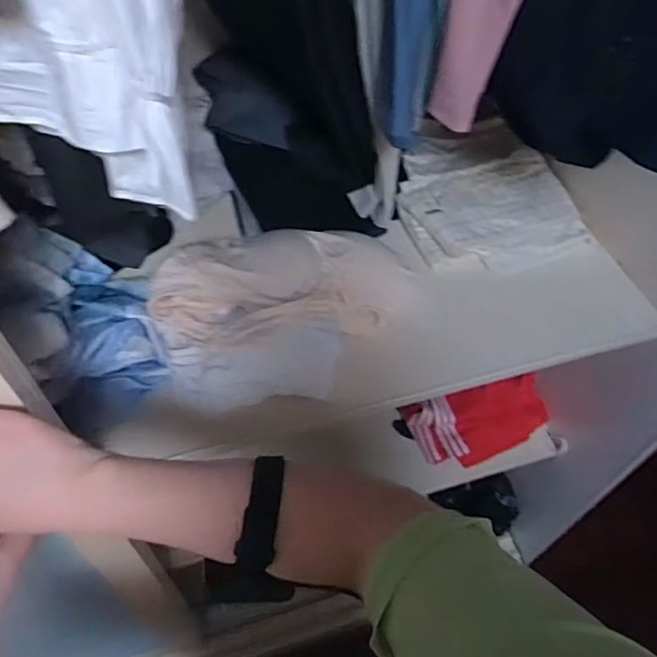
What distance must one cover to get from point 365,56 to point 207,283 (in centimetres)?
32.0

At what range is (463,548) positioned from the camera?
1.238ft

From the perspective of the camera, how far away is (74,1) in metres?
0.308

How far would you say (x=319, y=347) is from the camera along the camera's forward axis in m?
0.684

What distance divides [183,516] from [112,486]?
0.052m

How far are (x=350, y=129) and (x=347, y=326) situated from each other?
248 mm

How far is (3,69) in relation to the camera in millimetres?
370

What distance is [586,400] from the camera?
4.451 ft

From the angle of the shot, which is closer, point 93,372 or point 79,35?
point 79,35

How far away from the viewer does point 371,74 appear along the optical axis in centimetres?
58.2

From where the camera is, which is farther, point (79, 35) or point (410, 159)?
point (410, 159)

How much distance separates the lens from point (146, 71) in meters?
0.328

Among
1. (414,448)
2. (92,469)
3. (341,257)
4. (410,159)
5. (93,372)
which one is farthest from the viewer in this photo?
(414,448)

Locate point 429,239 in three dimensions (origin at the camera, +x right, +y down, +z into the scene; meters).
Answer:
(0.153, -0.135, 0.870)

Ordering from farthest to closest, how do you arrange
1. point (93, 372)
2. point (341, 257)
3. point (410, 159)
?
point (410, 159)
point (341, 257)
point (93, 372)

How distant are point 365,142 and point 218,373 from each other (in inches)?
12.92

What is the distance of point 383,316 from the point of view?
0.772 meters

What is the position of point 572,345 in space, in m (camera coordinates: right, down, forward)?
(0.445, 0.030, 1.046)

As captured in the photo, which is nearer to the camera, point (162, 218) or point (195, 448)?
point (195, 448)

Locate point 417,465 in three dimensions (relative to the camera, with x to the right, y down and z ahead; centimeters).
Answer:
(18.3, 28.1, 118.0)

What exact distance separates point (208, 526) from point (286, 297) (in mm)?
366

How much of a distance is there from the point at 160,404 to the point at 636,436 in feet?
3.475

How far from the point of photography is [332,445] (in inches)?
49.01
